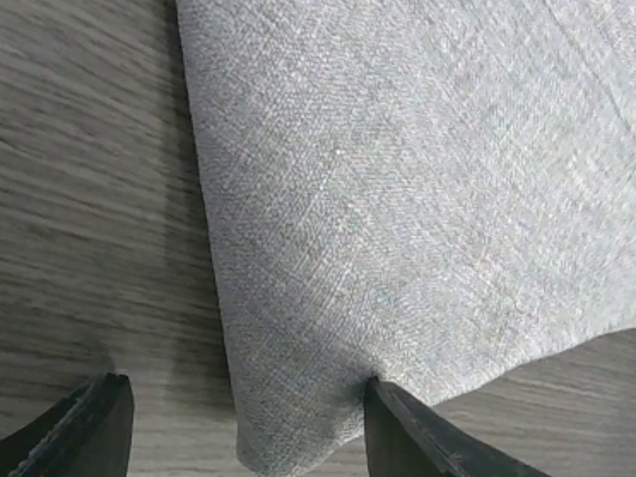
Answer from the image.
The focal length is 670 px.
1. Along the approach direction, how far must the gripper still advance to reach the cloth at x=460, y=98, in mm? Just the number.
75
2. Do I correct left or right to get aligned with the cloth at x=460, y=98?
right
